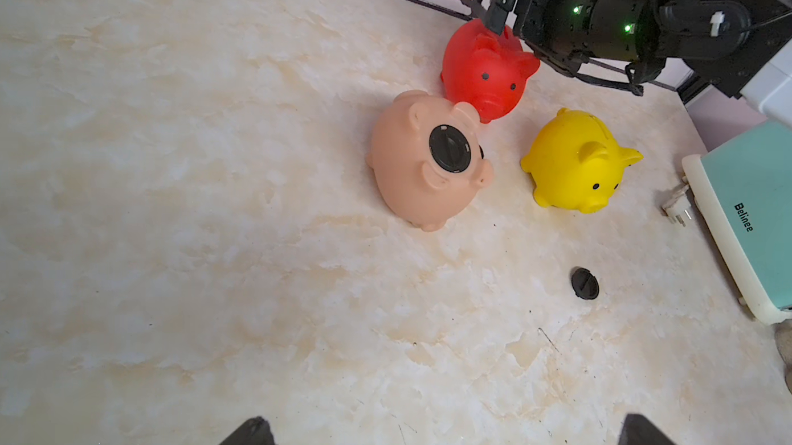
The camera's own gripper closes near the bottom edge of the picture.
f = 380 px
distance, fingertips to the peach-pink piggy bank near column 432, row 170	242mm
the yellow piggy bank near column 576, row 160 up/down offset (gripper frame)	48mm down
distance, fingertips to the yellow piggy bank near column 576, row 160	387mm
